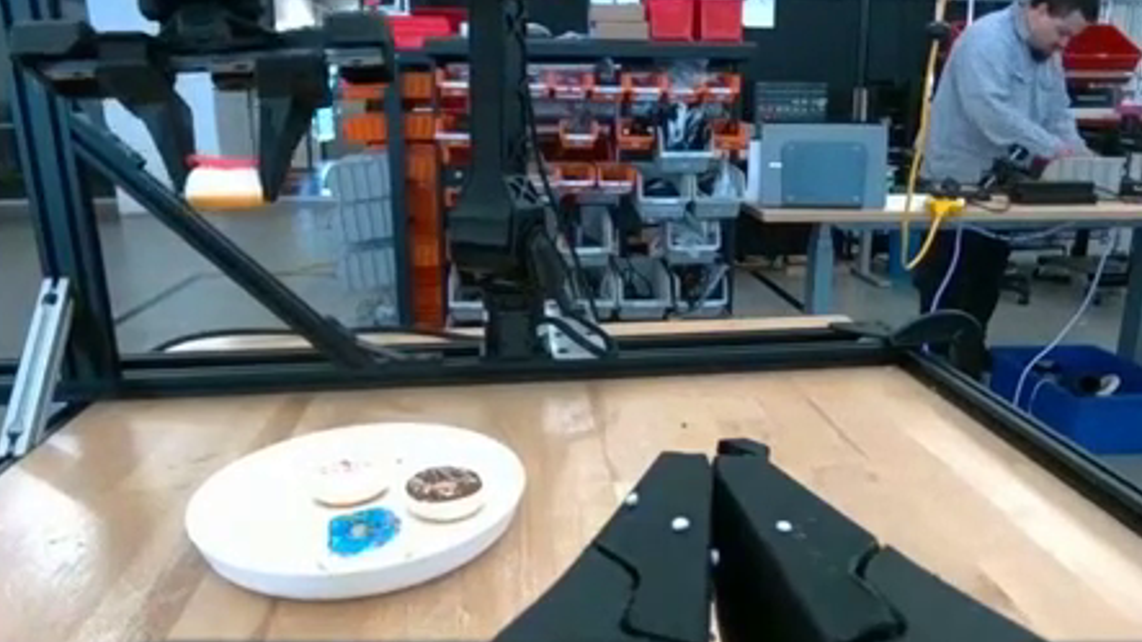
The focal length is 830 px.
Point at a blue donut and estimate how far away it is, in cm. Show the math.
Location: (359, 529)
Edges: (327, 541), (397, 522)
Size in the image = sqrt((397 - 327)^2 + (541 - 522)^2) = 73 px
Physical size: about 3.9 cm
Distance from the camera = focal length * physical size / size in the image = 830 * 3.9 / 73 = 44.3 cm
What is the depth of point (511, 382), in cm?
75.9
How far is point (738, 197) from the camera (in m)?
2.357
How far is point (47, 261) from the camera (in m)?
0.683
